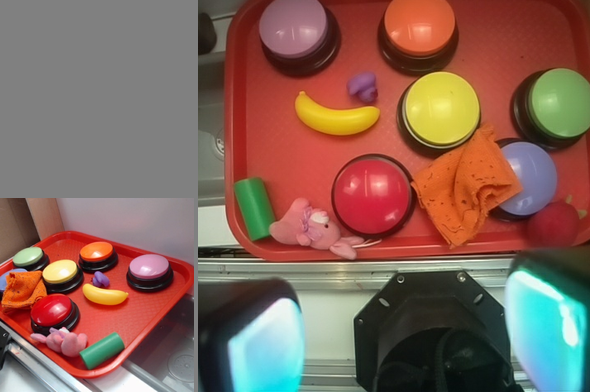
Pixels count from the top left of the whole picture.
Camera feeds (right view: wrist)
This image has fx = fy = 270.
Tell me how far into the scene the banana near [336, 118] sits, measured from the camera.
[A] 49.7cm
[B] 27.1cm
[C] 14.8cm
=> [B]
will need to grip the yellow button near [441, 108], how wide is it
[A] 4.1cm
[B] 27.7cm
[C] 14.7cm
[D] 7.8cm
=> [D]
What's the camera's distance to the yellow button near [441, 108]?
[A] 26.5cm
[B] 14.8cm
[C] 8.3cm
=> [A]
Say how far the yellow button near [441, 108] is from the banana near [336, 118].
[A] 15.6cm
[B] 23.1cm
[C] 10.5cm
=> [C]
